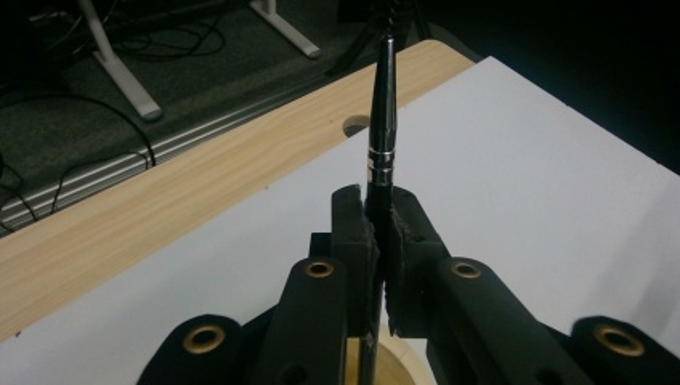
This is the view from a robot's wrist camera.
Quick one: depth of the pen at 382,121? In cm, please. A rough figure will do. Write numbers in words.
Nine centimetres.
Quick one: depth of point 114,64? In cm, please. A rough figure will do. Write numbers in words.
One hundred twenty-seven centimetres.
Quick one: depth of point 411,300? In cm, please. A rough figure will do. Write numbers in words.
Eight centimetres.
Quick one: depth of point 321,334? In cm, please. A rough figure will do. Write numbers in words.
Six centimetres.
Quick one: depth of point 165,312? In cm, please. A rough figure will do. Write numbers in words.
Twenty-five centimetres.
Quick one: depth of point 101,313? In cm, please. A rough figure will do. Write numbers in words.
Twenty-four centimetres.
